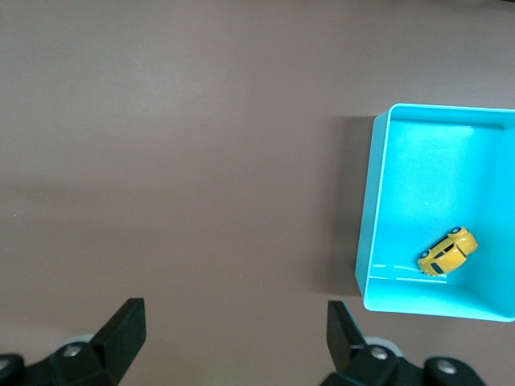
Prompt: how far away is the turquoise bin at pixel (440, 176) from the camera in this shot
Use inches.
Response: 21.6 in

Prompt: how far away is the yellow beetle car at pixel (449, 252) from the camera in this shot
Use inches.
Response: 21.0 in

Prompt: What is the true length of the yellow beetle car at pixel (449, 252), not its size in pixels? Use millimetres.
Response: 103 mm

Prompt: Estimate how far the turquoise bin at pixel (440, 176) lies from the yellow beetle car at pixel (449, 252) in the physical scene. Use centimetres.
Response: 13.4 cm

